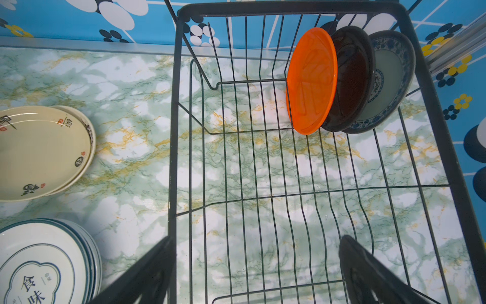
A puck slides from the blue-patterned plate at (392, 44) horizontally toward the right border of the image. Will it go over the image's central vertical line?
No.
If every pixel's x were replaced by width minus x, which side would the blue-patterned plate at (392, 44) land on, right or left?
Left.
